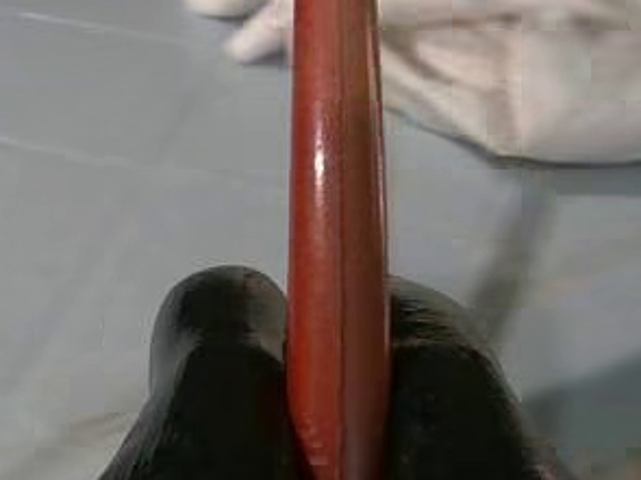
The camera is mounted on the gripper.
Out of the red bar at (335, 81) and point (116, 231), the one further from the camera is point (116, 231).
